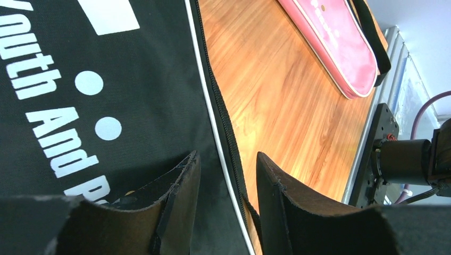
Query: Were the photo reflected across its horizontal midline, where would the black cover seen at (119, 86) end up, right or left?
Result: left
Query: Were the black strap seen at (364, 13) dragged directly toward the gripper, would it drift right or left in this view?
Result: left
